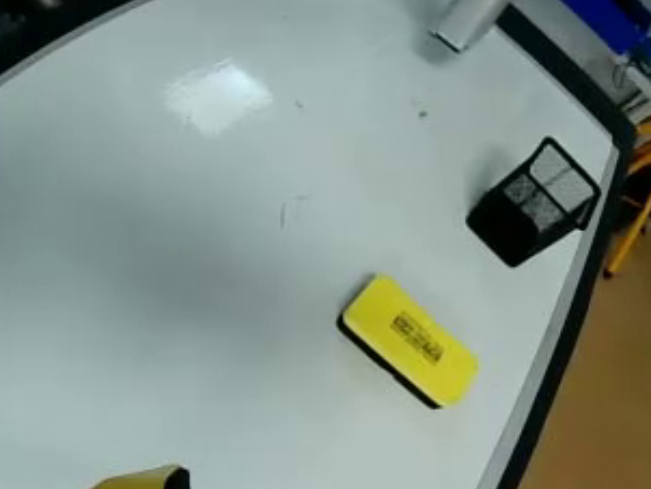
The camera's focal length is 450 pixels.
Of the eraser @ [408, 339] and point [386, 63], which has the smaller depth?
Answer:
That would be the eraser @ [408, 339].
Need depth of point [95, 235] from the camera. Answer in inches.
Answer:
I'd estimate 12.4 in.
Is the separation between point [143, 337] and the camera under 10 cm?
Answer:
no
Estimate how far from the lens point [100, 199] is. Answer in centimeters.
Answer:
About 33.0 cm from the camera.
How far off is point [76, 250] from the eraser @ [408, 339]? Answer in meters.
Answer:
It comes to 0.261 m.
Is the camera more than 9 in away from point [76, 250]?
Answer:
yes
